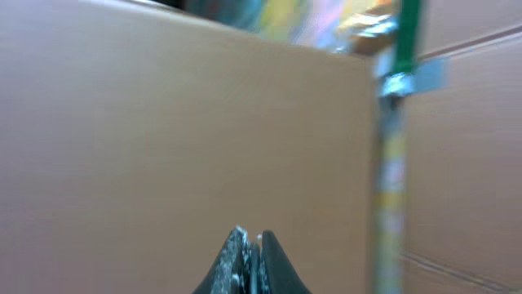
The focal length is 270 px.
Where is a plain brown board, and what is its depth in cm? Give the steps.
Location: (465, 121)
Edges: (463, 52), (463, 270)
Size in pixels = 270 - 52 = 218 px
Real size: about 28.8 cm
Depth = focal length * real size / size in pixels = 270 * 28.8 / 218 = 35.7 cm
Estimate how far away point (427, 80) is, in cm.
37.7
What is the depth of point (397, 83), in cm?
40.8
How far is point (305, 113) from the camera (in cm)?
35.5
